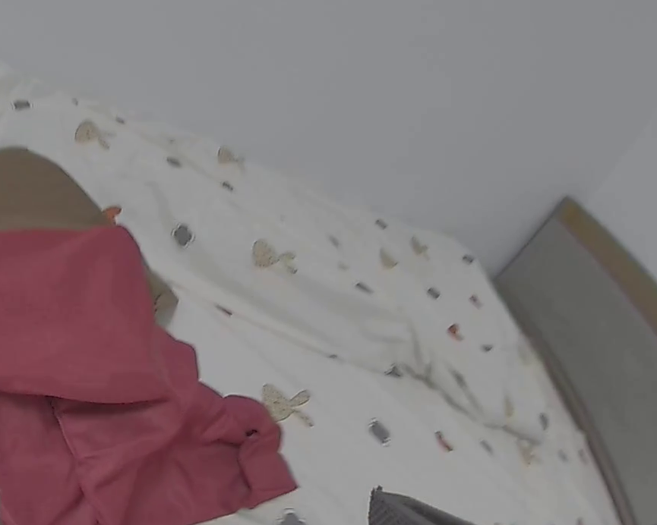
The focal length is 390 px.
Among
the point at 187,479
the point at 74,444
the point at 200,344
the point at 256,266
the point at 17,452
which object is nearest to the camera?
the point at 17,452

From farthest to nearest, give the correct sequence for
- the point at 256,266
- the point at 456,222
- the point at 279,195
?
the point at 456,222, the point at 279,195, the point at 256,266

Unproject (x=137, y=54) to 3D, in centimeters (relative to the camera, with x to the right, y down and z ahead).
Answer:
(-40.7, -50.7, 80.0)

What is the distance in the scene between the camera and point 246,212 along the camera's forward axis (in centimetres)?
75.7

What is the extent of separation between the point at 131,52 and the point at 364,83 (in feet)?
1.886

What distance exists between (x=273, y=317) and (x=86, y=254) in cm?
40.7

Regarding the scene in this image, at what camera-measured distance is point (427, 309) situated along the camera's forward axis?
3.019 feet

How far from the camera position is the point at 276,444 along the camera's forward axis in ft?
1.348

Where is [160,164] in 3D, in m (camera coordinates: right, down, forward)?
(-0.312, -0.198, 0.709)

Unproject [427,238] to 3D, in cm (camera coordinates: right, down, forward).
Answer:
(30.5, -7.4, 127.4)

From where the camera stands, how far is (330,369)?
65.3cm

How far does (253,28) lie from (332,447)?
2.880 ft

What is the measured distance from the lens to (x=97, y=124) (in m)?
0.692

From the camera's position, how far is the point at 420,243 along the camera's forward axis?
1.221 m

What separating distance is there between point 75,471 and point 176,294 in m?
0.415

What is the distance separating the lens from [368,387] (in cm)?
67.7

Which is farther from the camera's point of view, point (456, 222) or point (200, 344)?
point (456, 222)

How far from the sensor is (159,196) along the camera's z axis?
666 millimetres

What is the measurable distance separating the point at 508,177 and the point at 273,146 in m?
0.775

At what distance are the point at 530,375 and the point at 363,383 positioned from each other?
1.674 feet

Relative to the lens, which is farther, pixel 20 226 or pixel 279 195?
pixel 279 195

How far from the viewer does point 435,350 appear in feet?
2.493

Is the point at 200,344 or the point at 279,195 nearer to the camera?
the point at 200,344
